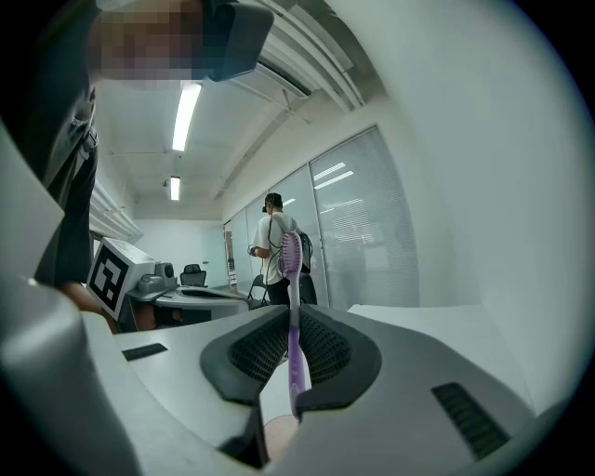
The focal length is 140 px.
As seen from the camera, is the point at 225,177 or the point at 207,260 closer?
the point at 225,177

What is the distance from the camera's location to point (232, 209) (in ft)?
13.45

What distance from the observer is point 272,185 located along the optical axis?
263.1cm

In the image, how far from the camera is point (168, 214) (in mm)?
3691

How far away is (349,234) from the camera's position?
1.63 metres

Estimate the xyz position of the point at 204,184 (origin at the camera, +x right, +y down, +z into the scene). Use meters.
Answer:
(-2.873, -1.633, 3.884)

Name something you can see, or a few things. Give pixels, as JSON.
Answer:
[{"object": "pink cup", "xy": [282, 435]}, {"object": "purple toothbrush", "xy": [294, 325]}]

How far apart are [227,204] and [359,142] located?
4292 mm

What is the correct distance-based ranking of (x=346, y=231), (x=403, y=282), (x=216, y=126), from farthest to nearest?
(x=216, y=126), (x=346, y=231), (x=403, y=282)

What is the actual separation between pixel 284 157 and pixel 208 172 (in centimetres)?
243.8

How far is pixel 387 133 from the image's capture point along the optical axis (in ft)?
3.88

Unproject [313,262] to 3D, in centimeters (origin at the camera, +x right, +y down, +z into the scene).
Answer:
(27.0, 39.2, 200.9)

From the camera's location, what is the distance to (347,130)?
1.52m

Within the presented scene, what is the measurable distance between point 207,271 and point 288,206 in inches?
150.18

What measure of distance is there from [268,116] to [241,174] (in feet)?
6.67

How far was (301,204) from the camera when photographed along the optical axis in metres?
2.15

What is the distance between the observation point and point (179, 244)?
3.82 metres

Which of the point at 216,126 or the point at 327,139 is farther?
the point at 216,126
